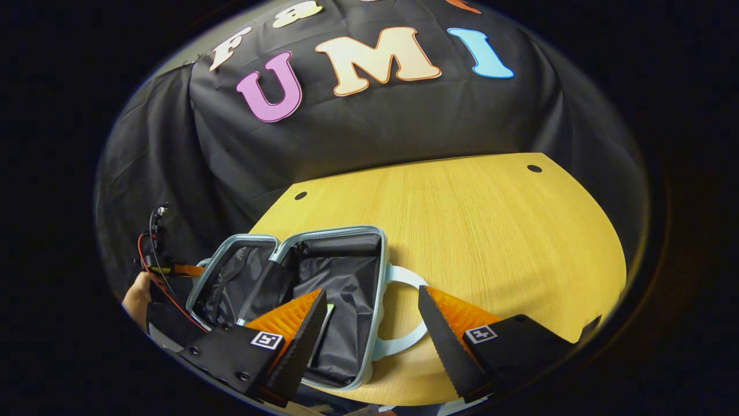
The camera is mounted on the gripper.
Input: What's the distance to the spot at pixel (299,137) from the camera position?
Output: 61.0 centimeters.
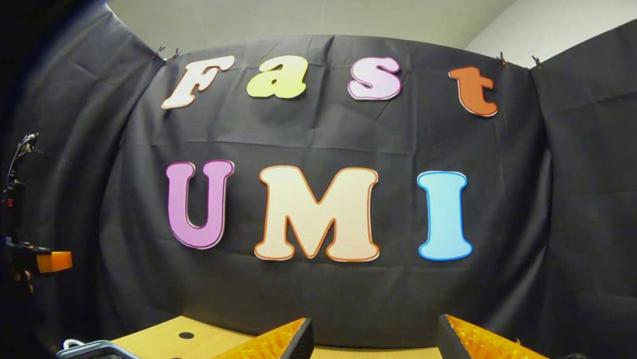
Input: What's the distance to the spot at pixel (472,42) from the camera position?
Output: 175.2 centimeters.
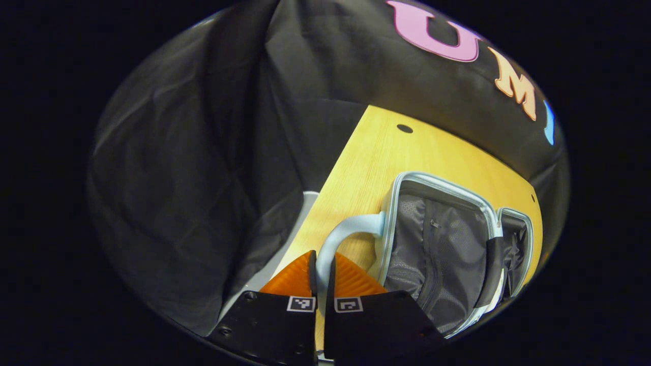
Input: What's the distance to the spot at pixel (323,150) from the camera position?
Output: 71.6 centimeters.
